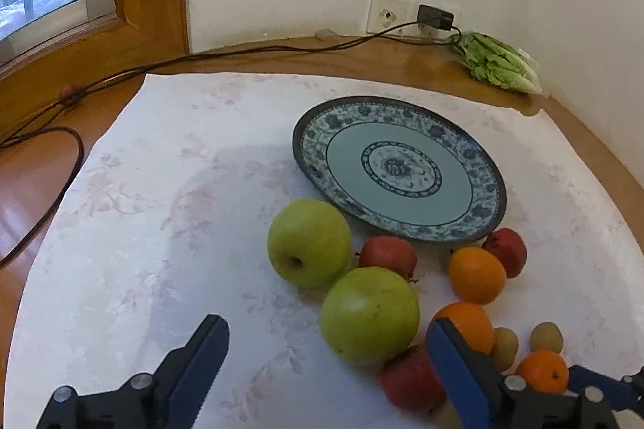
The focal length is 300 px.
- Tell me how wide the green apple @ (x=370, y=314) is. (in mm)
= 44
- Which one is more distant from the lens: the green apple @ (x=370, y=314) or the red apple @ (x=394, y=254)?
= red apple
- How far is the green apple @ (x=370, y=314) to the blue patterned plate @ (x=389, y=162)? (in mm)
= 152
